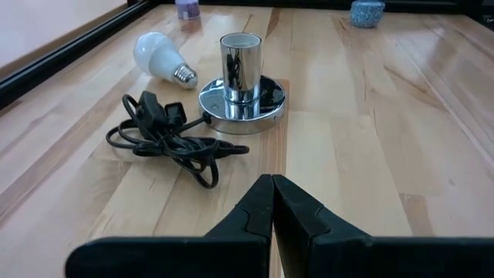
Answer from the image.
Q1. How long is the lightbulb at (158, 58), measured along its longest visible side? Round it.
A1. Around 8 centimeters, longest side.

